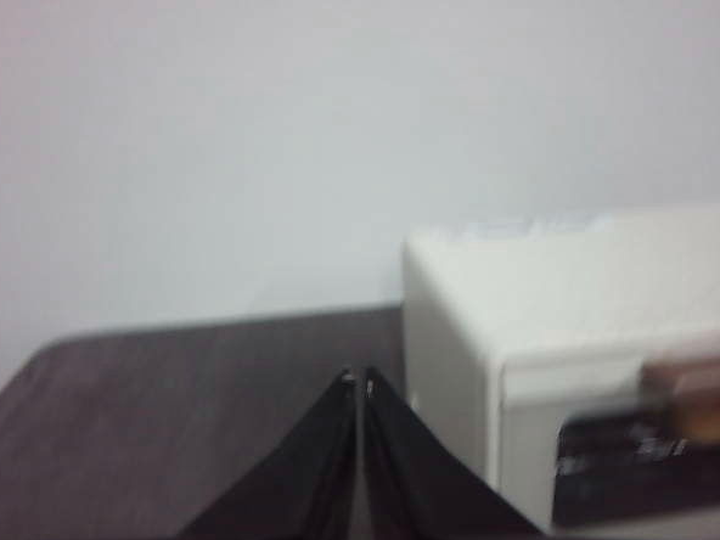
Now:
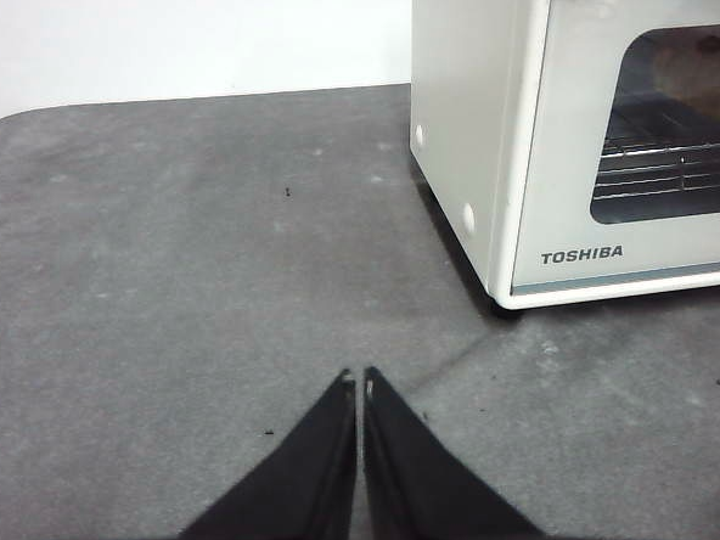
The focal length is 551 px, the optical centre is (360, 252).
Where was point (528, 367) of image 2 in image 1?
out of view
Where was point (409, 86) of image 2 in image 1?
[403, 307]
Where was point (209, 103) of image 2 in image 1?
[230, 329]
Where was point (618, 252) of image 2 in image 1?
out of view
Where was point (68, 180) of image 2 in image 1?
[110, 429]
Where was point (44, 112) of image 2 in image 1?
[84, 341]
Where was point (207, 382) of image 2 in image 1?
out of view
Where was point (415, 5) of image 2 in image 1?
[406, 308]
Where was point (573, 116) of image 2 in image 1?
[527, 473]
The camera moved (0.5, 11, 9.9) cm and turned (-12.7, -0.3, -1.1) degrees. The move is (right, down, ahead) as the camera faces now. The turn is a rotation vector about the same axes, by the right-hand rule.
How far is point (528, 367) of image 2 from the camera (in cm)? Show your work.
Match in image 1: out of view, so can't triangulate
Depth ≈ 28.2 cm
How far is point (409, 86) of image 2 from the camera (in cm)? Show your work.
Match in image 1: (403, 307)
Lens distortion: small
Without the rotation = (403, 307) rotated by (12.7, 0.3, 1.1) degrees = (406, 185)
Disparity in y = 185 - 86 = 99 px
Pixels from centre = 185 - 252 = -67 px
Depth = (focal length × move down - pixels from centre × move ahead) / disparity = (551 × 11 - (-67) × 9.9) / 99 = (6061 - (-663.3)) / 99 = 6724.3 / 99 = 67.9 cm
